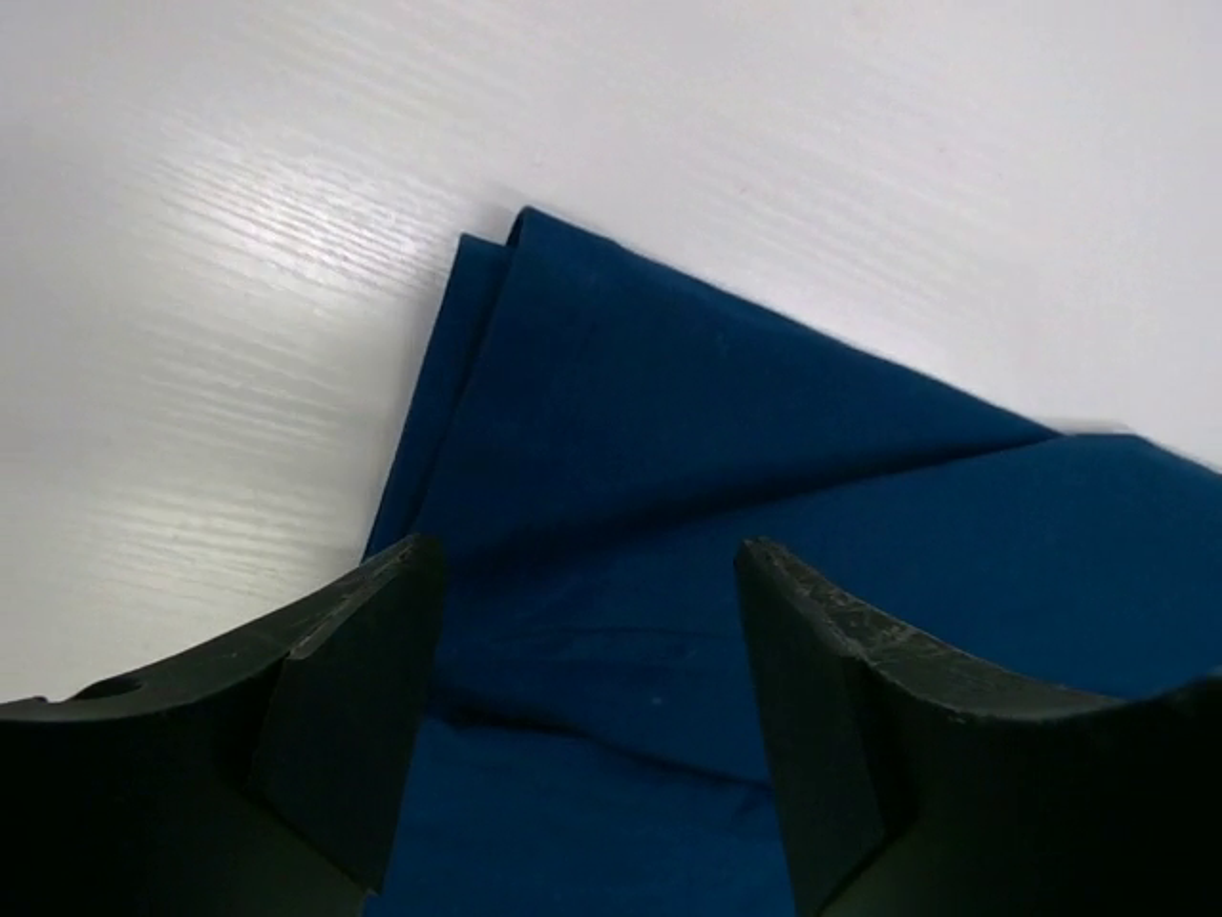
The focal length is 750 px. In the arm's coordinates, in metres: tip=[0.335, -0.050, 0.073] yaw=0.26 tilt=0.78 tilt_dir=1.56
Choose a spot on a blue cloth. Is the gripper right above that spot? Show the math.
Blue cloth: pixel (617, 421)
Where the gripper would land: (539, 495)
Offset right in the image ~ 0.023 m
Offset up in the image ~ 0.020 m
Image right, in the arm's axes = (cos(yaw), sin(yaw)) = (cos(0.26), sin(0.26)) = (0.966, 0.257)
Image up, in the arm's axes = (-sin(yaw), cos(yaw)) = (-0.257, 0.966)
Move = offset right * image right + offset up * image up = 0.023 * (0.966, 0.257) + 0.020 * (-0.257, 0.966) = (0.017, 0.025) m
New position = tip + move = (0.335, -0.050) + (0.017, 0.025) = (0.352, -0.025) m
Length of the move = sqrt(0.017**2 + 0.025**2) = 0.030 m
Lined up (within 0.02 m)? 0.030 >= 0.02, so no
